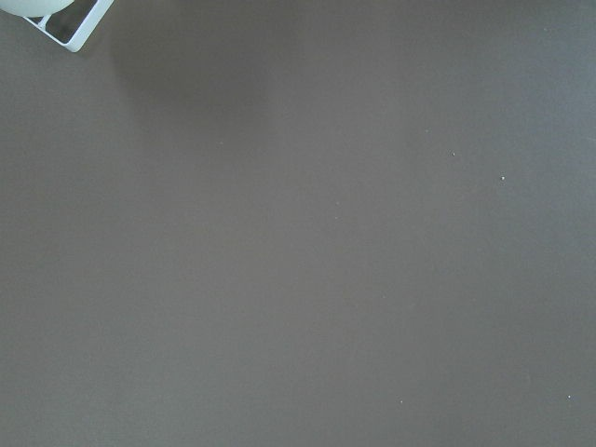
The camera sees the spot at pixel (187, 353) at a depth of 333mm.
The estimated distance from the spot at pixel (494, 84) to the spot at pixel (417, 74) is 59mm.
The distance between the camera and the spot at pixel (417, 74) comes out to 324mm.
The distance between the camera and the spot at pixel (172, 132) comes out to 324mm.
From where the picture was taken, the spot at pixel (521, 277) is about 333mm away.
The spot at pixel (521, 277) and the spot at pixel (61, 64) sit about 381mm from each other.
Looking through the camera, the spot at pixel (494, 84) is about 325mm away.
